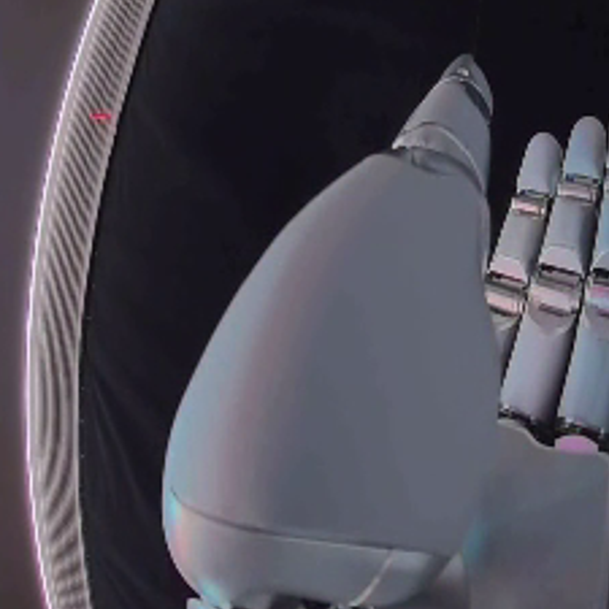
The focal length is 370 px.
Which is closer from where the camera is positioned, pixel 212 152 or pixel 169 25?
pixel 212 152

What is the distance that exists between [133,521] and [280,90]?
3.504 ft

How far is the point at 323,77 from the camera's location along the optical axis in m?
0.711

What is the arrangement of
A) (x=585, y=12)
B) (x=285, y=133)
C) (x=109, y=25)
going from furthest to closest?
(x=109, y=25), (x=285, y=133), (x=585, y=12)

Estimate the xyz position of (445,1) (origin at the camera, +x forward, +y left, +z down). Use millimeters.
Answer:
(557, -247, -459)

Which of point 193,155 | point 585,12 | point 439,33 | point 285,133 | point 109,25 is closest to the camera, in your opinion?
point 585,12

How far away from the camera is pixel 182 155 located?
972mm

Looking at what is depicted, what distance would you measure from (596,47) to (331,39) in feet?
1.764

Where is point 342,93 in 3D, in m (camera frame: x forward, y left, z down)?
(0.682, -0.065, -0.334)

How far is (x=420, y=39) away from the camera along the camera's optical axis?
58.7cm

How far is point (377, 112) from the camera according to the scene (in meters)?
0.635

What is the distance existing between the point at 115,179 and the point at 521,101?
4.122 feet

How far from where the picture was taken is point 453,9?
0.548 m

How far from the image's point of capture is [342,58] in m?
0.687

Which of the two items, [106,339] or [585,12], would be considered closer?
[585,12]

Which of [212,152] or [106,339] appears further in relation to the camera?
[106,339]

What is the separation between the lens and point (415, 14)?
23.37 inches

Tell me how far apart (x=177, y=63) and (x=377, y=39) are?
0.708 m

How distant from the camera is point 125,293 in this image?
1.101 metres

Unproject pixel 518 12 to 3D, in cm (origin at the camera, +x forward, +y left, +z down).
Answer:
(47.4, -35.8, -40.6)

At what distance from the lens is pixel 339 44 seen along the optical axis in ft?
2.273

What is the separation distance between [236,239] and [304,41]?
0.386 metres

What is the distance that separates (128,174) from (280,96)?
650 mm
